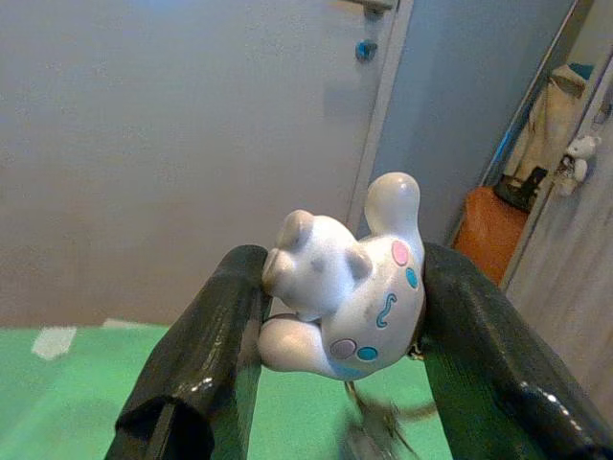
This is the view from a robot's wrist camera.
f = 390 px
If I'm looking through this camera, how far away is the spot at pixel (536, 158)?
The camera is 101.2 cm from the spot at pixel (536, 158).

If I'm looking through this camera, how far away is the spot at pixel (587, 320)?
The camera is 72.3 cm from the spot at pixel (587, 320).

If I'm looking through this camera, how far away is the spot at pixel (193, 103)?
The camera is 76.5 cm from the spot at pixel (193, 103).

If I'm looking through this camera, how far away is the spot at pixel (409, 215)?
The camera is 8.8 cm from the spot at pixel (409, 215).

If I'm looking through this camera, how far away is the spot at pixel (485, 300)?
The camera is 7.1 cm from the spot at pixel (485, 300).

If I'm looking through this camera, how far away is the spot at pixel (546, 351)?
The camera is 6.2 cm from the spot at pixel (546, 351).

